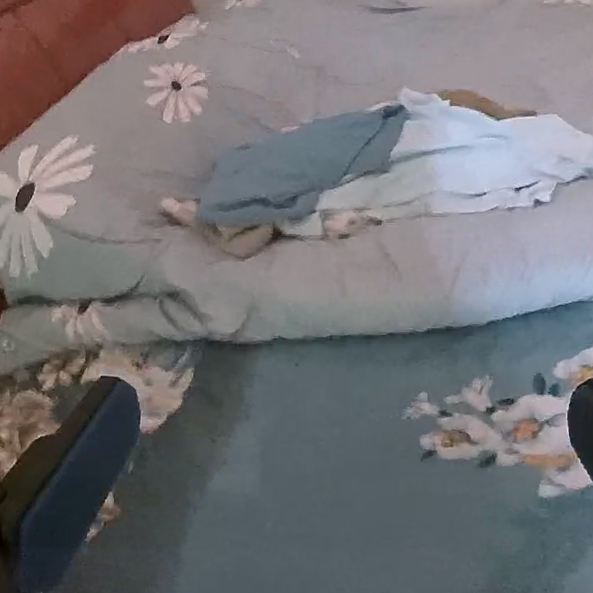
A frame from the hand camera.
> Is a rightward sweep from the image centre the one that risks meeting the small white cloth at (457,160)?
yes
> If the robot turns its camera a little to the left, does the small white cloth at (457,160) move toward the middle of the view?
no
